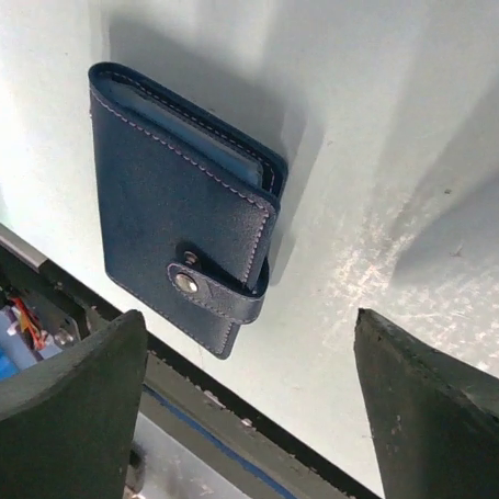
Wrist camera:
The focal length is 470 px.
Input: if the hand moves 0.02 metres straight ahead, does it still fall short of the card holder located at 191,180
Output: yep
